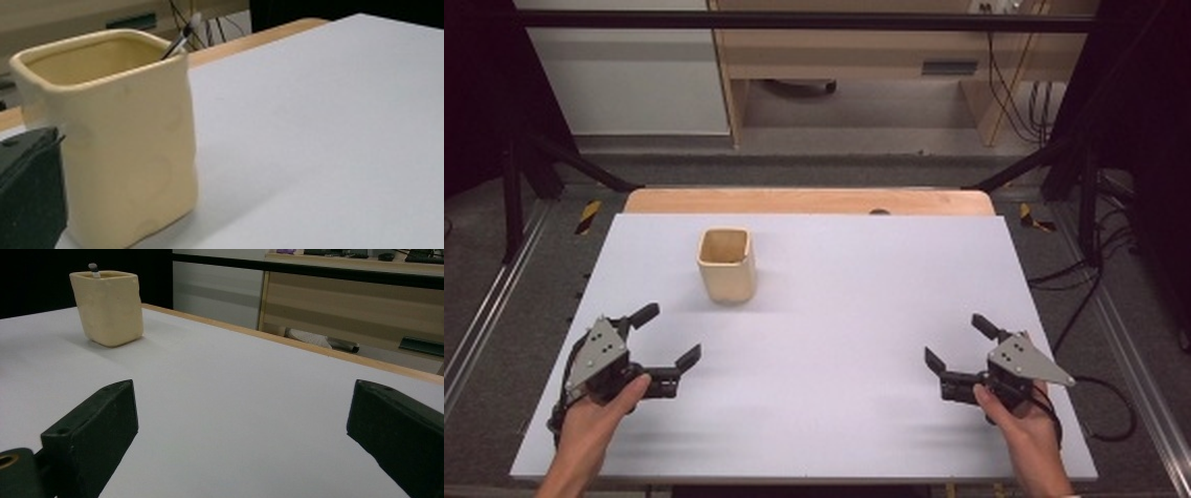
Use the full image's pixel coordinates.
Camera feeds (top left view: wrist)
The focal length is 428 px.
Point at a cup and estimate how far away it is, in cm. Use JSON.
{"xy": [113, 139], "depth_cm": 21.9}
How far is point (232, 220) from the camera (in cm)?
27.3
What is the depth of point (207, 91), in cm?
45.6
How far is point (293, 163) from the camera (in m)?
0.327
